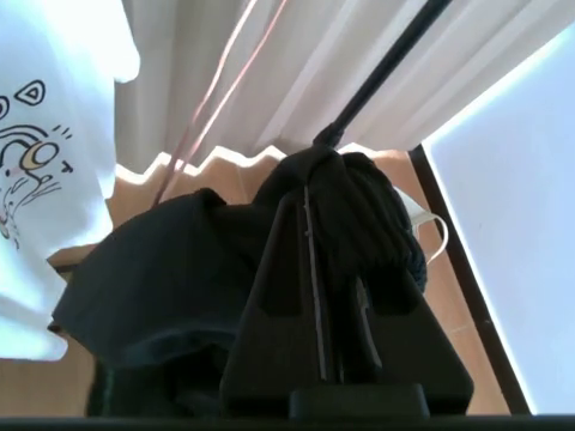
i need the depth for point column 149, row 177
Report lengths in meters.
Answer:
1.31m
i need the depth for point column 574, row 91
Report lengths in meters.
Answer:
1.16m
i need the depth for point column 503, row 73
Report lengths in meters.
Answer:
1.33m
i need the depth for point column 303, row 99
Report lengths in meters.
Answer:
1.18m
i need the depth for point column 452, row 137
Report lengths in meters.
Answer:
1.57m
